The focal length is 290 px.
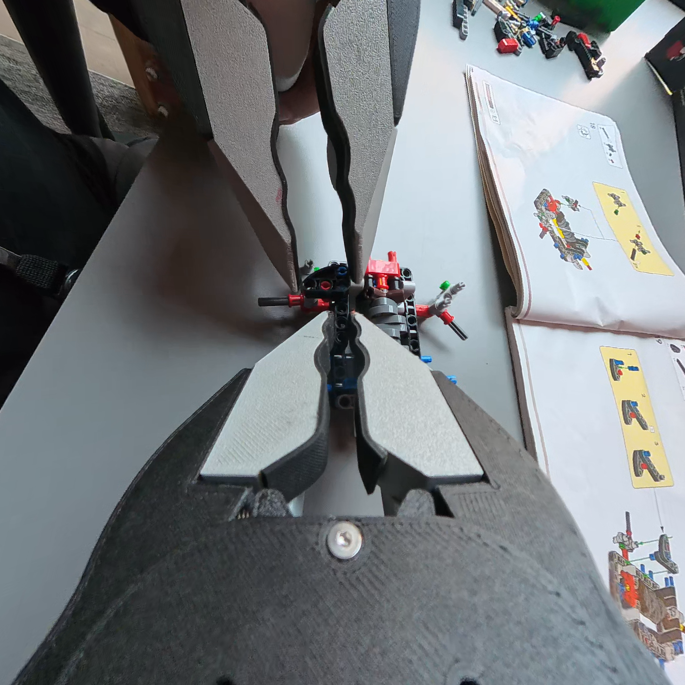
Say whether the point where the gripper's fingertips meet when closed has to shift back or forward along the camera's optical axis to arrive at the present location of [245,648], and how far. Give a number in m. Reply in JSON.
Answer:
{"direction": "back", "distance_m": 0.114}

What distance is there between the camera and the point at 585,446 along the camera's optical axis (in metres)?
0.195

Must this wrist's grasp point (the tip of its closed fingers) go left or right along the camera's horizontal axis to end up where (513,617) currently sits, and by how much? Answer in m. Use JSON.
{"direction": "right", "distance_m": 0.025}

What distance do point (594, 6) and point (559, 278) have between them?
44.7 centimetres

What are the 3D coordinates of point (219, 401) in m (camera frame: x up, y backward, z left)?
(-0.017, -0.083, 0.035)

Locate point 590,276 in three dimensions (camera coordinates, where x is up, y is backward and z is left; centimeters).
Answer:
(5.4, -23.3, -20.1)

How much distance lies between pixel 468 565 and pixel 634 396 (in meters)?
0.264

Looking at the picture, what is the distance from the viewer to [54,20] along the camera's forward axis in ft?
0.857

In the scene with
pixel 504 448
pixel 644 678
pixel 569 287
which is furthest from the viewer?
pixel 569 287

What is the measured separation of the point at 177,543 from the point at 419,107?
0.326 meters

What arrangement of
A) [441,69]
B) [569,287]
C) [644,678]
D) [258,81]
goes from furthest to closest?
[441,69]
[569,287]
[258,81]
[644,678]

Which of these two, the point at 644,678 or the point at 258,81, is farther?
the point at 258,81

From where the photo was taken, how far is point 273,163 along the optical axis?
11.0cm

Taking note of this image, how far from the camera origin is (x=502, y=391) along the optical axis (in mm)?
195

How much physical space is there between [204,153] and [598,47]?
0.497 m

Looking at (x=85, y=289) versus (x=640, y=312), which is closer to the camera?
(x=85, y=289)

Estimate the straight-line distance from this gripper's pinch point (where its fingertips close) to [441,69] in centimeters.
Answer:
28.8

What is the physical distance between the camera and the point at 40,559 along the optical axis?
115mm

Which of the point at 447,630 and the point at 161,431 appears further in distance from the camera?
the point at 161,431

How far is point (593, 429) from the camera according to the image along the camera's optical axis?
0.200 metres

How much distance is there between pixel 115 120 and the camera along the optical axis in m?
0.910

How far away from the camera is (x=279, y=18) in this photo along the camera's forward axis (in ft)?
0.375

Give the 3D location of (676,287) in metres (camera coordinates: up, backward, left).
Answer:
(0.048, -0.250, -0.291)

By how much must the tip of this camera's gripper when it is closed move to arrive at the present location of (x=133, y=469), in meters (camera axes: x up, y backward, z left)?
(-0.072, 0.022, 0.095)

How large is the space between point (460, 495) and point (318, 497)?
106mm

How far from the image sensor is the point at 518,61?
311 mm

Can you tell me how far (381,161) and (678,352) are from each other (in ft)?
1.019
